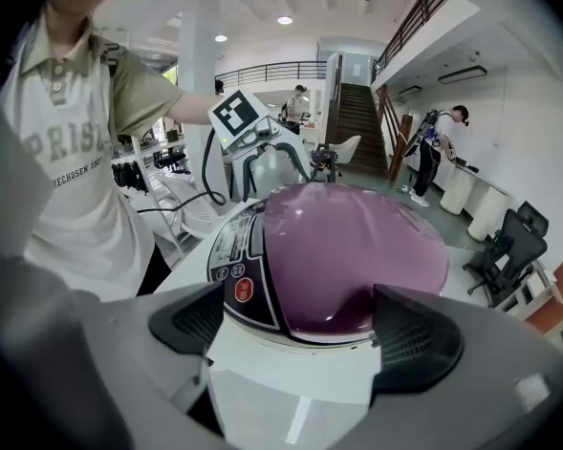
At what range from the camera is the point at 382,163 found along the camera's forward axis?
8.350ft

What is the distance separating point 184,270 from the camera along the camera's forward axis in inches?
15.24

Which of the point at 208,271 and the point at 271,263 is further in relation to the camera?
the point at 208,271

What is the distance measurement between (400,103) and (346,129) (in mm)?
2847

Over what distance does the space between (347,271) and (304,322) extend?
5.5cm

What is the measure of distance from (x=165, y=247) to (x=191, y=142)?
1275 millimetres

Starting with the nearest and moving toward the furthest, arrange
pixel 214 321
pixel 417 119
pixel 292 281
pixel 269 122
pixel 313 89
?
pixel 214 321 < pixel 292 281 < pixel 269 122 < pixel 417 119 < pixel 313 89

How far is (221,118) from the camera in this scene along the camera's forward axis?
174mm

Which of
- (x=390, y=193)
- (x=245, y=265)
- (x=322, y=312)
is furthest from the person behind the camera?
(x=390, y=193)

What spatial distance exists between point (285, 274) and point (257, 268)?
3.2 centimetres

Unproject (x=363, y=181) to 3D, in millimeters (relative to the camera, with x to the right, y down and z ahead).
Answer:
(1488, -792, 2285)

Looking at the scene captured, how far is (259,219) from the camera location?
207mm

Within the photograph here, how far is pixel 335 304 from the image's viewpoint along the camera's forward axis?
100mm

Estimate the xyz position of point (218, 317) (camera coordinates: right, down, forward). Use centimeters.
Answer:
(-3.9, 5.7, 7.8)

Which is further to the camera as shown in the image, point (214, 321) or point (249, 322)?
point (249, 322)

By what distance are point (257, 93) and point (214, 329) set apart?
23.308 feet

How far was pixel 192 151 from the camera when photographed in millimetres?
1173

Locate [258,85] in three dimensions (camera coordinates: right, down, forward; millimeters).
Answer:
(-1111, -5778, 4468)

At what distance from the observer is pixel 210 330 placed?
6.8 centimetres

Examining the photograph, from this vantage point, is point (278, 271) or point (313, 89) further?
point (313, 89)

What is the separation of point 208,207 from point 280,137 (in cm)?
81.1

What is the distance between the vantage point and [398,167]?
6.737 ft

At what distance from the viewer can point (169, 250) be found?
5.013ft
